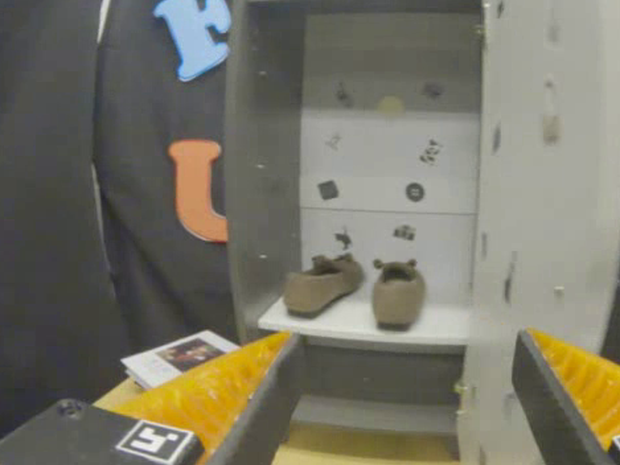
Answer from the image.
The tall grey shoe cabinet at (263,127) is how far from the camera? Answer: Roughly 66.7 cm from the viewpoint.
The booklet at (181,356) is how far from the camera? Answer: Roughly 90.4 cm from the viewpoint.
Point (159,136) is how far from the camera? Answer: Roughly 117.2 cm from the viewpoint.
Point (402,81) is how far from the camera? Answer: Roughly 76.7 cm from the viewpoint.
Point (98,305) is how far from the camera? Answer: Roughly 121.2 cm from the viewpoint.
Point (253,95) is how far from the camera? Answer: Roughly 61.2 cm from the viewpoint.
